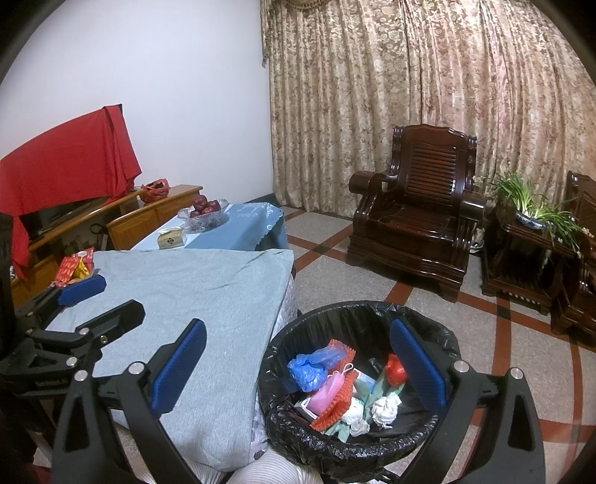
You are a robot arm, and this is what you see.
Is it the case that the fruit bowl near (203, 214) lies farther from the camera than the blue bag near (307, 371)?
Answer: Yes.
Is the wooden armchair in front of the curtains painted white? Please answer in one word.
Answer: No
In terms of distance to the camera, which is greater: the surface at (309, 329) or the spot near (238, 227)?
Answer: The spot near (238, 227).
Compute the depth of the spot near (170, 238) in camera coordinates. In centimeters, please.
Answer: 83.3 cm.
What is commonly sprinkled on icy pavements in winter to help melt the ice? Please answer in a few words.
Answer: Salt or grit
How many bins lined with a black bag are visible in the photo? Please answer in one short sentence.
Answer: There is one bin lined with a black bag.
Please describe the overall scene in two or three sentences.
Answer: The photo shows a living room with dark carved wooden chairs, a potted plant and long floral curtains. In the foreground, dark gripper arms with blue pads extend near a cloth-covered table and a black-lined bin containing assorted rubbish. A red cloth is draped over an object on the left, and the tiled floor is crossed by reddish-brown bands.
